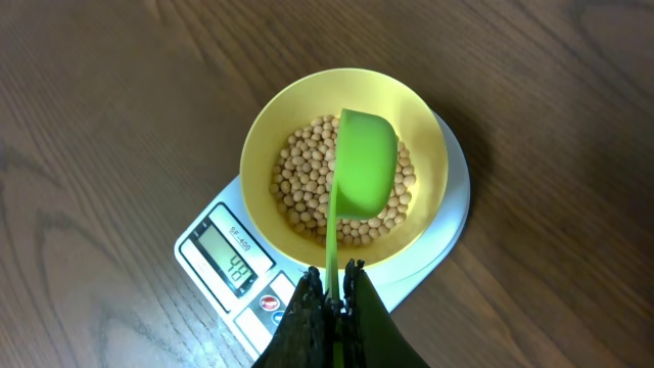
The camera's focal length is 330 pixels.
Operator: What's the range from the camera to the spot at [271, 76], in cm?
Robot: 30.1
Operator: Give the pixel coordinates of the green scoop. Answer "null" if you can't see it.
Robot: [363, 169]
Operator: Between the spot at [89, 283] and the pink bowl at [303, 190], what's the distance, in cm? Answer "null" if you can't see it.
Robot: null
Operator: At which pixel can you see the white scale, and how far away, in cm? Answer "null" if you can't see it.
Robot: [220, 257], 25.7 centimetres
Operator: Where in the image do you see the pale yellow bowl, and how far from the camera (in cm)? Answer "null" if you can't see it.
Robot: [263, 153], 21.3 centimetres
